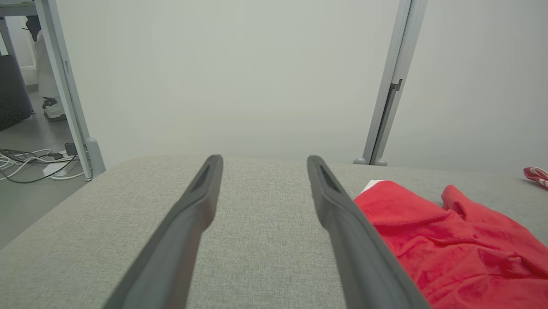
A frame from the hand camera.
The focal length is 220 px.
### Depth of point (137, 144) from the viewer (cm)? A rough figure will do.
81 centimeters

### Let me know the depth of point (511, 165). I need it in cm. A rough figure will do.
74 centimeters

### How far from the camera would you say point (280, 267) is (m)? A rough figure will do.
0.24 meters

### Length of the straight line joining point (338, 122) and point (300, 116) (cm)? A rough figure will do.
12 centimeters

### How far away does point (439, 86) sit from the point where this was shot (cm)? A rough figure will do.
65 centimeters

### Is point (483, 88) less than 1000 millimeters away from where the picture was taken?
Yes

